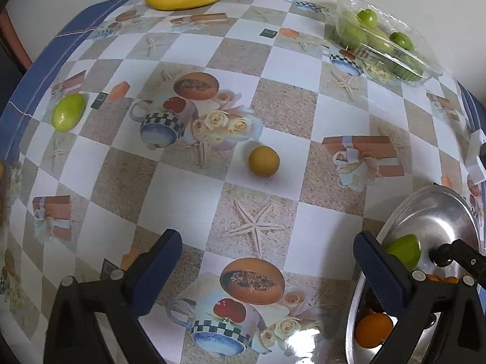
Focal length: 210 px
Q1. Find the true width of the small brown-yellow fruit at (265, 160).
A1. 0.025 metres

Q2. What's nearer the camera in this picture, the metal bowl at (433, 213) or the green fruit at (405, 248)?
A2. the green fruit

